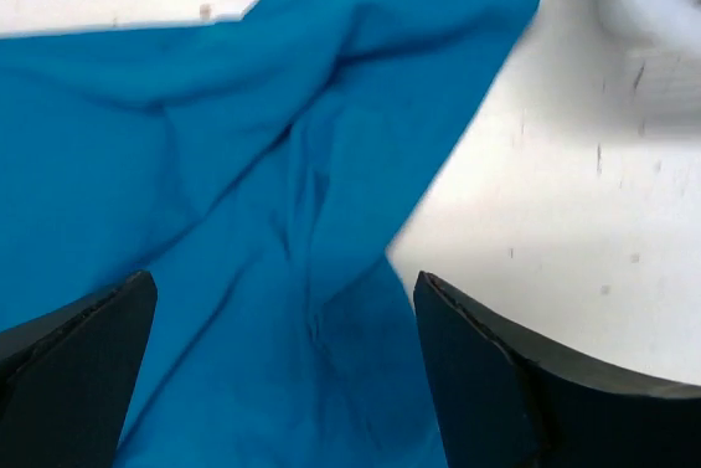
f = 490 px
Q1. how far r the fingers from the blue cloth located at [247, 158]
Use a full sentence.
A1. The gap from the gripper tips to the blue cloth is around 135mm.

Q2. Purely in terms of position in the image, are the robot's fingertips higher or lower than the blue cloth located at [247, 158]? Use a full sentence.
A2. In the image, the robot's fingertips appear lower than the blue cloth located at [247, 158].

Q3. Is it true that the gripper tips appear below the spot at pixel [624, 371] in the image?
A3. No.

